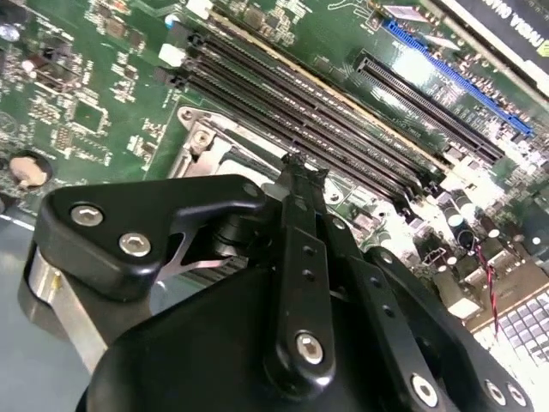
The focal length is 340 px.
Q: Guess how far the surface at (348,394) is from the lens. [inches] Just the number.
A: 2.6
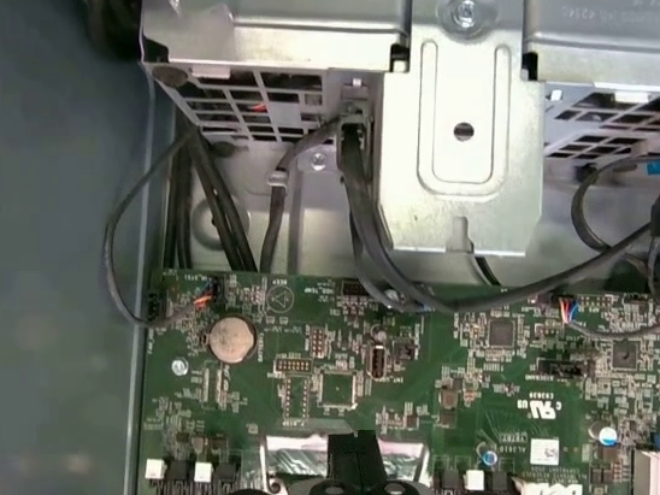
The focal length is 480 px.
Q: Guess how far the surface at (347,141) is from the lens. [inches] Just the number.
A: 6.3
